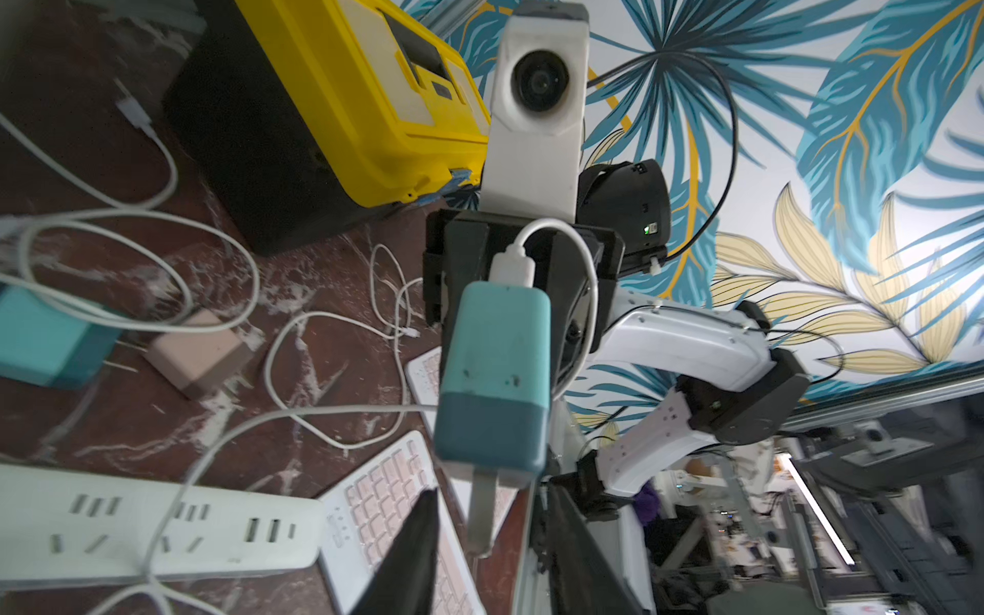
**Making a collage where they overlap and the real depth order is kept, which of the teal charger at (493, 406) or the white power strip goes behind?**
the white power strip

**Lowering the maximum range of a depth filter until one of the white power strip or the teal charger is dropped, which goes first?**
the white power strip

**Suppose the white power strip is centered in the frame; which way should the camera turn to center the teal charger instead, left or right?**
right

**Would tapping the white power strip from the right move it closer to the middle of the image?**
no

